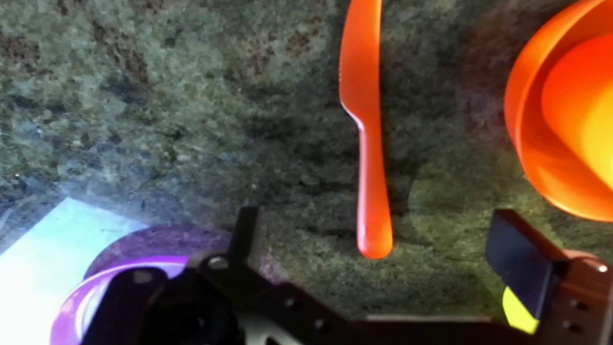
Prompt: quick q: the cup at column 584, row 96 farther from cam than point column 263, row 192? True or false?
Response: False.

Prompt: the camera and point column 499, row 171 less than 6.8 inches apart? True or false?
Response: False.

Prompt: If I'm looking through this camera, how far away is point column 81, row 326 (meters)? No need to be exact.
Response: Approximately 0.31 meters.

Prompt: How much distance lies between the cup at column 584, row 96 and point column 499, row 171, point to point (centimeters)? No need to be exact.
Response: Approximately 8 centimeters.

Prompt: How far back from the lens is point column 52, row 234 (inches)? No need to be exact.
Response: Approximately 11 inches.

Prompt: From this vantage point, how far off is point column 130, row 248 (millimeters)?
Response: Approximately 288 millimeters.

